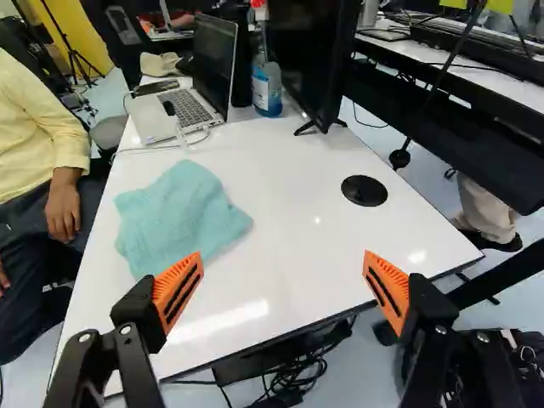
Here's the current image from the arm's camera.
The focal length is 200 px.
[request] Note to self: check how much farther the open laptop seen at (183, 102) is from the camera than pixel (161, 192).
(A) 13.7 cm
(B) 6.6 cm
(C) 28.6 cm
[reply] C
